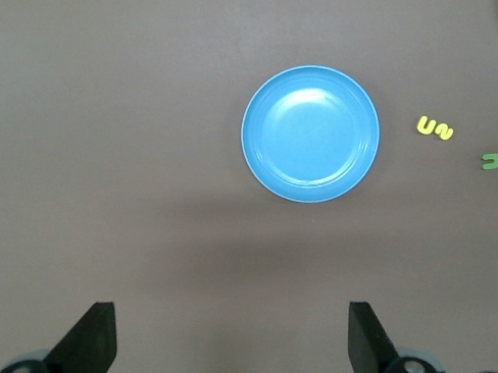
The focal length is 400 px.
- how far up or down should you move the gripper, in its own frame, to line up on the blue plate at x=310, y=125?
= Up: 7.7 centimetres
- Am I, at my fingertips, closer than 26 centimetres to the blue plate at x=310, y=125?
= No
